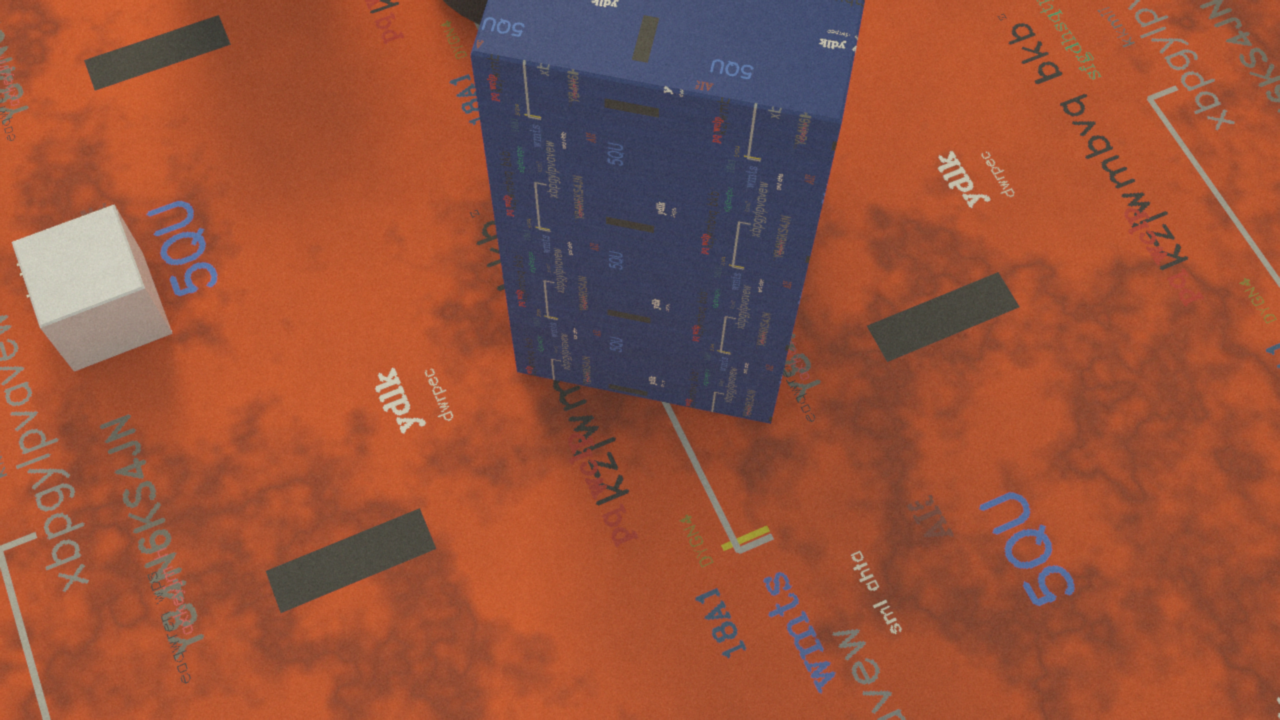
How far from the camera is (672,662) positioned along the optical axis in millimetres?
488

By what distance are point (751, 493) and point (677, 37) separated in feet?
0.637

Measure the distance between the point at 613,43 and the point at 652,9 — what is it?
14 mm

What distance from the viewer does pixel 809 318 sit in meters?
0.542

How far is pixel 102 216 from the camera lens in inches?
20.28

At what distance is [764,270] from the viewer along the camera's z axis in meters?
0.428

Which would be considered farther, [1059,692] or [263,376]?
[263,376]

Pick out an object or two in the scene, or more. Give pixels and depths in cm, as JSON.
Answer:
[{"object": "box", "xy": [661, 185], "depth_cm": 39.9}]

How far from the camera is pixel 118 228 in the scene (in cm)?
51.3

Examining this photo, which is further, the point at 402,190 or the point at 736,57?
the point at 402,190

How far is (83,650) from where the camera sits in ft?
1.600

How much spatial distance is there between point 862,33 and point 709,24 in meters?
0.243

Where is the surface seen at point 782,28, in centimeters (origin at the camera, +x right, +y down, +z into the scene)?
(3.5, -8.1, 36.8)

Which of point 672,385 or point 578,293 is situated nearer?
point 578,293

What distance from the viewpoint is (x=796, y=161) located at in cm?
37.5

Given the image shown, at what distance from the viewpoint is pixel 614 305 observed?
46.8cm

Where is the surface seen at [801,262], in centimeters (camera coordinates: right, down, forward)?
(4.5, -2.7, 41.9)

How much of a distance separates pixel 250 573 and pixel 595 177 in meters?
0.193
